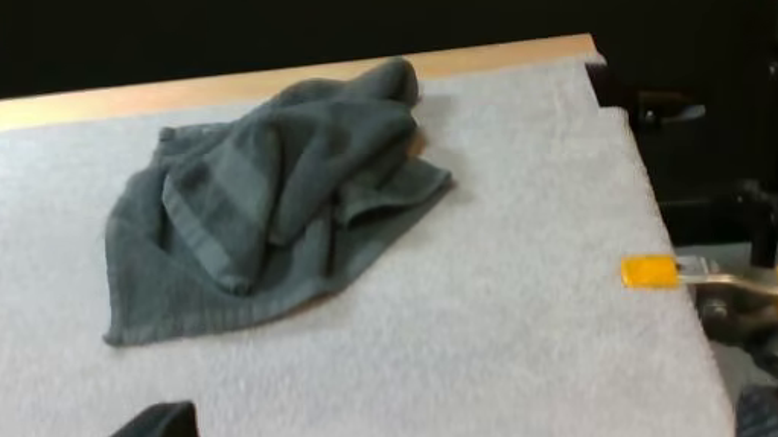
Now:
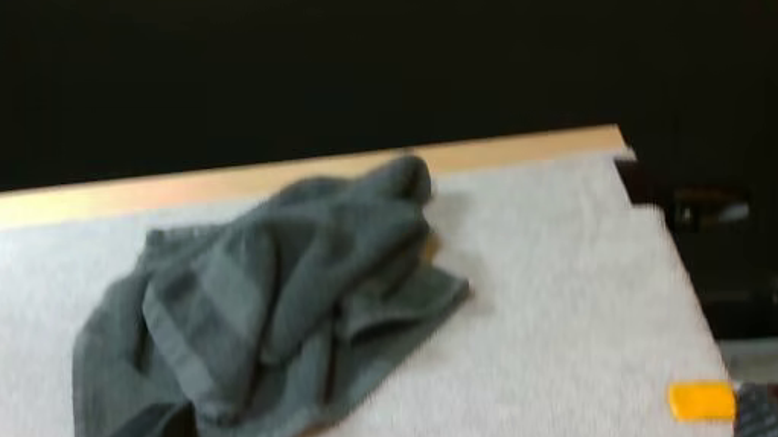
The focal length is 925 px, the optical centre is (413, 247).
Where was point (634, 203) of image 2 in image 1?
[601, 104]
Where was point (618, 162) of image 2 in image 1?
[589, 65]
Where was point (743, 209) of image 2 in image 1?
[700, 109]
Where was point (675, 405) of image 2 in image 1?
[626, 275]
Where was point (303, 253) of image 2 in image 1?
[305, 148]
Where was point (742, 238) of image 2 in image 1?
[711, 143]
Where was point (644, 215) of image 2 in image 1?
[610, 115]
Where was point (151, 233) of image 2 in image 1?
[163, 131]
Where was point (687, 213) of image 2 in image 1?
[650, 114]
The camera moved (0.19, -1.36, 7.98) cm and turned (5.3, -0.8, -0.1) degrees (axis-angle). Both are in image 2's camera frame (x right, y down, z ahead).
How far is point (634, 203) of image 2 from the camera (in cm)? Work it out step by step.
Same point in image 1: (601, 104)
Lens distortion: small
Without the rotation = (601, 104) rotated by (-5.3, 0.8, 0.1) degrees = (613, 191)
Shift in x = 613 - 634 = -21 px
Pixels from centre = 613 - 413 = 200 px
Depth = (focal length · move right - pixels from centre · move ahead) / shift = (925 · 0.19 - 200 · 7.98) / (-21) = (175.75 - 1596) / (-21) = -1420.25 / (-21) = 67.6 cm
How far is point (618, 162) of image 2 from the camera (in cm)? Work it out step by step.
Same point in image 1: (589, 65)
Lens distortion: small
Without the rotation = (589, 65) rotated by (-5.3, 0.8, 0.1) degrees = (600, 152)
Shift in x = 600 - 618 = -18 px
Pixels from centre = 600 - 413 = 187 px
Depth = (focal length · move right - pixels from centre · move ahead) / shift = (925 · 0.19 - 187 · 7.98) / (-18) = (175.75 - 1492.26) / (-18) = -1316.51 / (-18) = 73.1 cm
